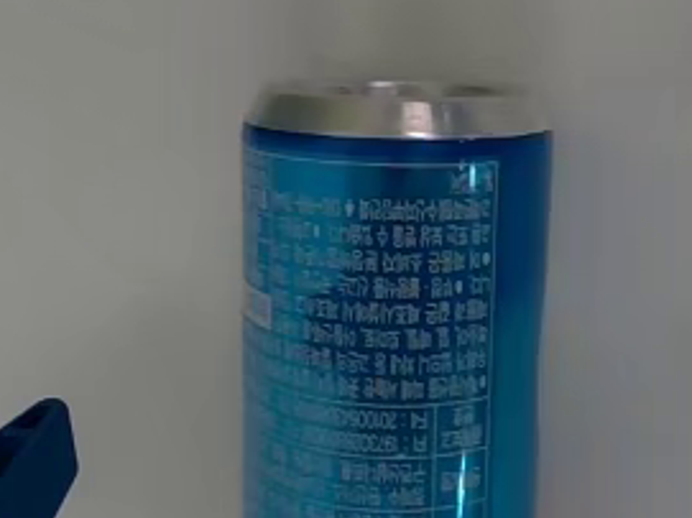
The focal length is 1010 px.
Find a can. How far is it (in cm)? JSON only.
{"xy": [397, 279], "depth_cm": 15.0}
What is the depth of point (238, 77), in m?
0.209
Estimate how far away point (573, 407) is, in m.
0.195
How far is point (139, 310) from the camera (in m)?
0.223
